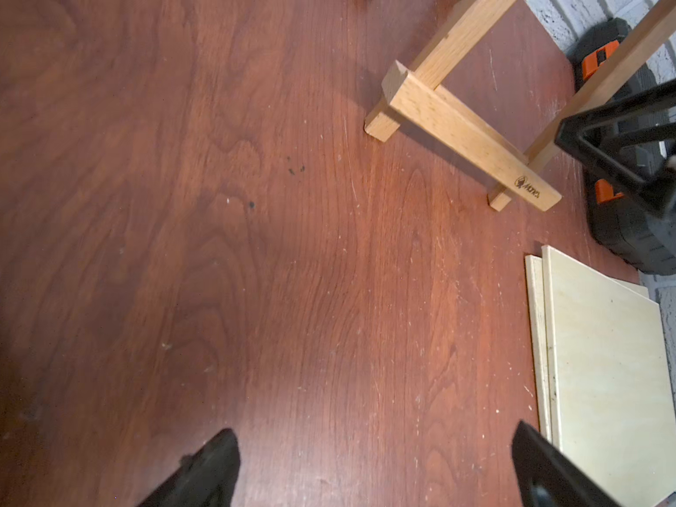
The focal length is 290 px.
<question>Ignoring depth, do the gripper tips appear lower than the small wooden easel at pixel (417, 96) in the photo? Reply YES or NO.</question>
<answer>YES.</answer>
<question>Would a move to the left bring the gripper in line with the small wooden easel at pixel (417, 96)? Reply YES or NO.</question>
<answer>NO</answer>
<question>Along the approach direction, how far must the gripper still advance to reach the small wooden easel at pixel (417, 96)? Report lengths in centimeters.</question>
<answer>Around 16.5 centimeters forward.</answer>
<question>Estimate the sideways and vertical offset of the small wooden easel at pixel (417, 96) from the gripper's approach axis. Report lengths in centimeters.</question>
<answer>You'd move 2.7 centimeters right and 9.6 centimeters up.</answer>
